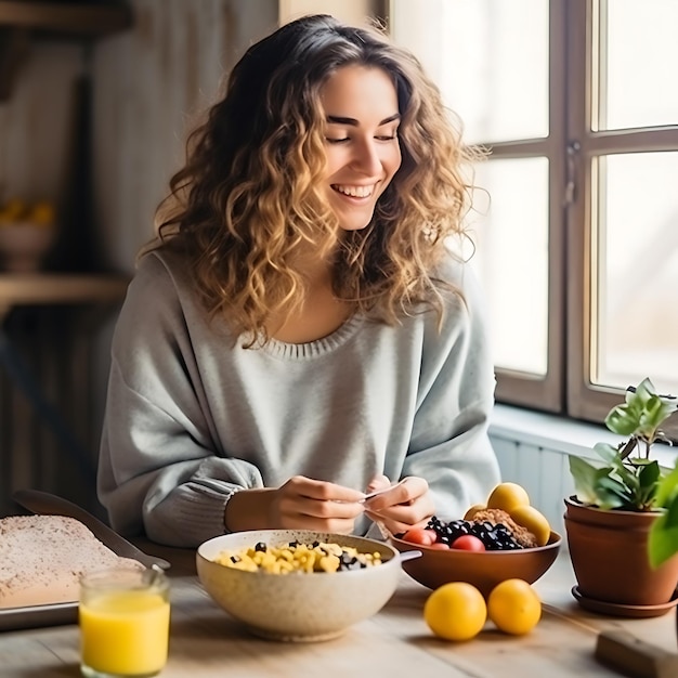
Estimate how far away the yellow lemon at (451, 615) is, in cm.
150.9
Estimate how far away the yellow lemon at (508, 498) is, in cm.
176.5
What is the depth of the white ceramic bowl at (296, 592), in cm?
147.8
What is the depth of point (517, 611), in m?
1.52
